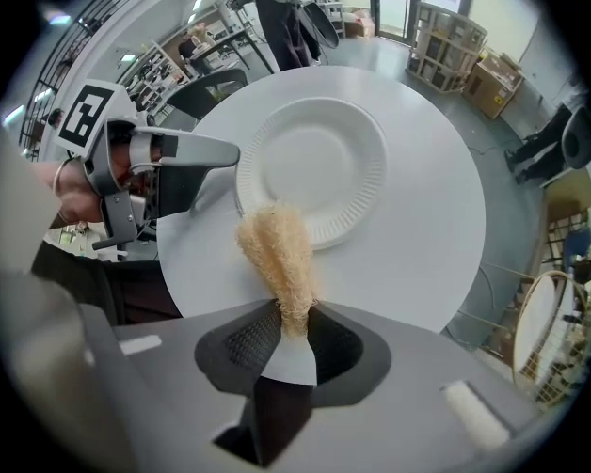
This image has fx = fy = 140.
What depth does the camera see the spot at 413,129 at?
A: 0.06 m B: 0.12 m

B

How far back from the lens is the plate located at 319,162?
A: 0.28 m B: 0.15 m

B

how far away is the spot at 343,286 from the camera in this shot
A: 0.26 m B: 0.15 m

B

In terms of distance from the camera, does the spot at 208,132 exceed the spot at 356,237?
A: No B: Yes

B

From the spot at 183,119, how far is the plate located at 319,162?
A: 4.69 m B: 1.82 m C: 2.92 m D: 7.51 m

C

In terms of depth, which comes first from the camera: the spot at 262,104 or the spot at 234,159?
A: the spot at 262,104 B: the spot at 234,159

B

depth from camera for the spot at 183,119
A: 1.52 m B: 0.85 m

A

